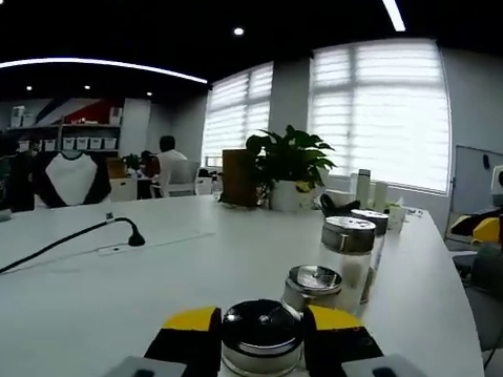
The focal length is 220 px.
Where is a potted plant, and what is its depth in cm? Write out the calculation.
Pixel: (291, 159)
Edge pixels: (256, 177), (326, 157)
Size in pixels = √((326 − 256)² + (177 − 157)²) = 73 px
Real size ≈ 30.8 cm
Distance = focal length × real size ÷ size in pixels = 220 × 30.8 ÷ 73 = 92.8 cm
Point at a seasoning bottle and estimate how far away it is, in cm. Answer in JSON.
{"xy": [347, 239], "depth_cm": 18.3}
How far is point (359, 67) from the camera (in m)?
2.02
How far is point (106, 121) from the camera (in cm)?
353.9
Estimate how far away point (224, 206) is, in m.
0.93
